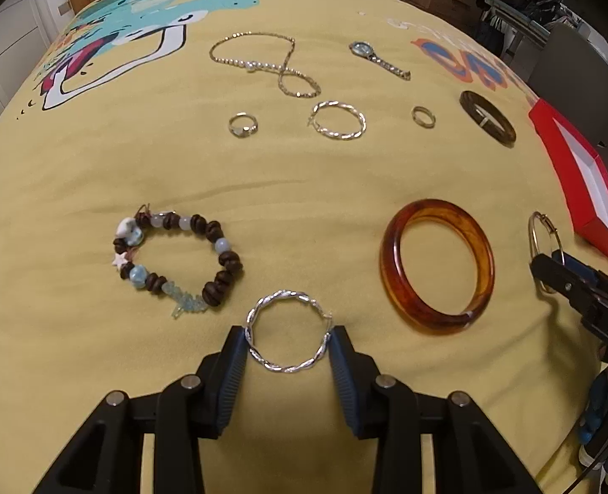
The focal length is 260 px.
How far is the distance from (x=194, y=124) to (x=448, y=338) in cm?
20.3

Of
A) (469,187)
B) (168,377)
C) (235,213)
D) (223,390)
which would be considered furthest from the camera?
(469,187)

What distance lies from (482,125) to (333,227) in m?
0.197

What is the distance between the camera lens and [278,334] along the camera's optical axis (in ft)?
0.364

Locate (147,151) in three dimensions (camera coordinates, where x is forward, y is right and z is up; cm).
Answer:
(14.4, -10.4, 6.7)

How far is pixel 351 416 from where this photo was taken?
0.069m

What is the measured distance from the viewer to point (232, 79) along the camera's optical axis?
17.7 centimetres

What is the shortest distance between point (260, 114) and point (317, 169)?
6.2 cm

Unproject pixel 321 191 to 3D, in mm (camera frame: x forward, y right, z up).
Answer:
(140, 9, 31)

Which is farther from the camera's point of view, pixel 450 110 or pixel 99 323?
pixel 450 110

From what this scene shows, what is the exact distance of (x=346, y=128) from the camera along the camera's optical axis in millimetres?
161

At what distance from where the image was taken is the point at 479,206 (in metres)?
0.147

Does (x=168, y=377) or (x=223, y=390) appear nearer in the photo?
(x=223, y=390)

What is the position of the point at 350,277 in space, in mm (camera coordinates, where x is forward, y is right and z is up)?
(123, 22, -14)

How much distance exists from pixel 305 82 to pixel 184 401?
217 millimetres

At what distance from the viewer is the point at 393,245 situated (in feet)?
0.407

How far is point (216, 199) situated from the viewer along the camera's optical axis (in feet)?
0.439

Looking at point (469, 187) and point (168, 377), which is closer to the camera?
point (168, 377)

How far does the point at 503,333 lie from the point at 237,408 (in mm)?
150

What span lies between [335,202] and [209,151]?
0.083 metres

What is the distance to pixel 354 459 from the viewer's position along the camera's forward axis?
90 millimetres

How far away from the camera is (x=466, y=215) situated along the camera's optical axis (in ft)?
0.445

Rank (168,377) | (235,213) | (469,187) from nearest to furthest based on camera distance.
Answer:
(168,377) < (235,213) < (469,187)
